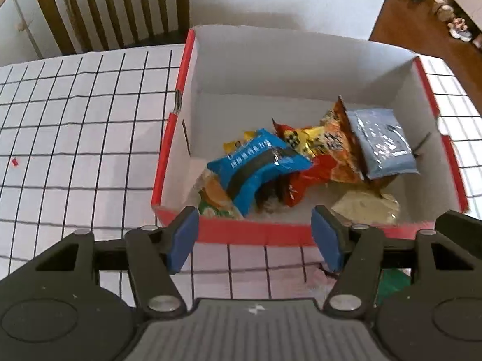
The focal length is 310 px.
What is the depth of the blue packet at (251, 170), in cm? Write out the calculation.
Physical size: about 7.8 cm
Opposite edges: (225, 190), (287, 144)
Size in the image = sqrt((287 - 225)^2 + (190 - 144)^2) = 77 px
Depth = focal length * physical size / size in the image = 310 * 7.8 / 77 = 31.4 cm
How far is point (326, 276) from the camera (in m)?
0.29
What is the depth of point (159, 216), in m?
0.23
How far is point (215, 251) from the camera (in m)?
0.30
